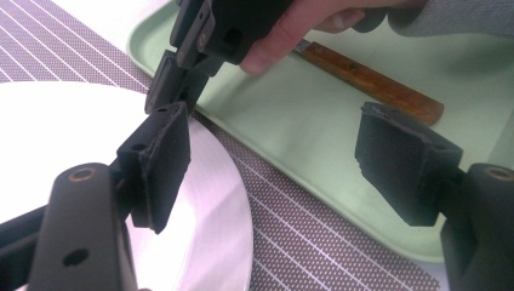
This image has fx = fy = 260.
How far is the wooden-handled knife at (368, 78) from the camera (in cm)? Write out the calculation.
Actual size ≈ 1.6 cm
Edges: (363, 91), (373, 70)
Size in pixels = √((373 - 363)² + (91 - 70)²) = 23 px
Distance = focal length · actual size / size in pixels = 260 · 1.6 / 23 = 18.1 cm
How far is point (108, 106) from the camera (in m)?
0.155
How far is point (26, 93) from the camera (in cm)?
16.0
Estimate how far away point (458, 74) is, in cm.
18.1
